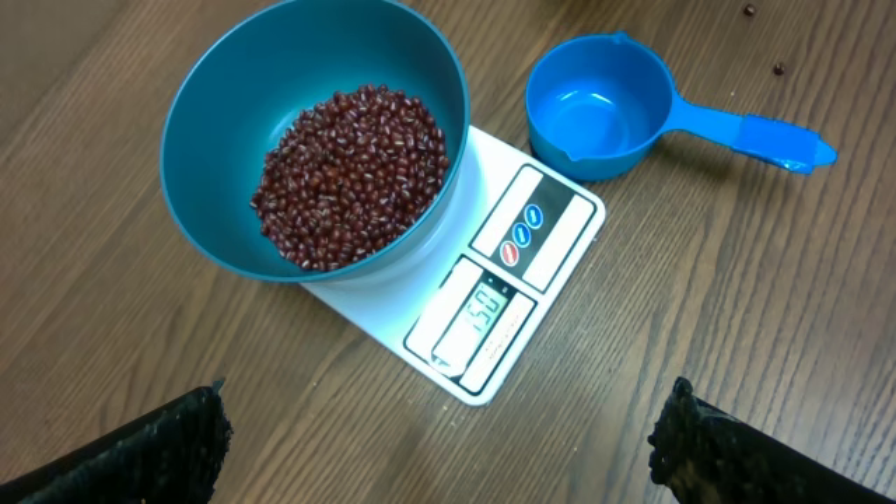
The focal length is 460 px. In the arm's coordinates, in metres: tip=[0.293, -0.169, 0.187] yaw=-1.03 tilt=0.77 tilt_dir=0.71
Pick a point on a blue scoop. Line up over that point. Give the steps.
Blue scoop: at (605, 102)
Where the gripper would land: (499, 403)
Offset right in the image ≈ 0.079 m
Offset up in the image ≈ 0.198 m
Image right, in the arm's axes = (cos(yaw), sin(yaw)) = (cos(-1.03), sin(-1.03)) = (0.515, -0.857)
Image up, in the arm's axes = (-sin(yaw), cos(yaw)) = (0.857, 0.515)
Move = offset right × image right + offset up × image up = 0.079 × (0.515, -0.857) + 0.198 × (0.857, 0.515) = (0.210, 0.034) m
Target = tip + move = (0.293, -0.169) + (0.210, 0.034) = (0.503, -0.135) m
Length of the move = √(0.210² + 0.034²) = 0.213 m
Lined up already (within 0.02 m)? 0.213 ≥ 0.02, so no
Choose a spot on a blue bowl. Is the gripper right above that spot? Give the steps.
Blue bowl: at (315, 48)
Where the gripper would land: (499, 403)
Offset right in the image ≈ -0.104 m
Offset up in the image ≈ 0.210 m
Image right, in the arm's axes = (cos(yaw), sin(yaw)) = (cos(-1.03), sin(-1.03)) = (0.515, -0.857)
Image up, in the arm's axes = (-sin(yaw), cos(yaw)) = (0.857, 0.515)
Move = offset right × image right + offset up × image up = -0.104 × (0.515, -0.857) + 0.210 × (0.857, 0.515) = (0.126, 0.197) m
Target = tip + move = (0.293, -0.169) + (0.126, 0.197) = (0.419, 0.028) m
Length of the move = √(0.126² + 0.197²) = 0.234 m
Lined up (within 0.02 m)? 0.234 ≥ 0.02, so no
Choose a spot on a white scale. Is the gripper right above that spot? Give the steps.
White scale: at (452, 307)
Where the gripper would land: (499, 403)
Offset right in the image ≈ -0.026 m
Offset up in the image ≈ 0.056 m
Image right, in the arm's axes = (cos(yaw), sin(yaw)) = (cos(-1.03), sin(-1.03)) = (0.515, -0.857)
Image up, in the arm's axes = (-sin(yaw), cos(yaw)) = (0.857, 0.515)
Move = offset right × image right + offset up × image up = -0.026 × (0.515, -0.857) + 0.056 × (0.857, 0.515) = (0.035, 0.051) m
Target = tip + move = (0.293, -0.169) + (0.035, 0.051) = (0.328, -0.118) m
Length of the move = √(0.035² + 0.051²) = 0.062 m
Lined up (within 0.02 m)? 0.062 ≥ 0.02, so no
